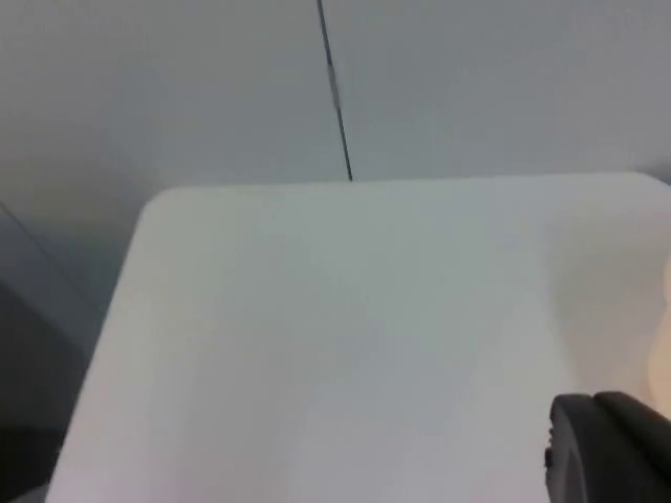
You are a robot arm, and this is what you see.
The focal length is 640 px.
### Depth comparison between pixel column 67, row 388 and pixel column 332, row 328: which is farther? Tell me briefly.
It would be pixel column 67, row 388.

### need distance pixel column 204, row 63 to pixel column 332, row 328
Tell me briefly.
They're about 24.3cm apart.

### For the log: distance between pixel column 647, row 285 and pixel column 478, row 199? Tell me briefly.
My estimate is 16.3cm.

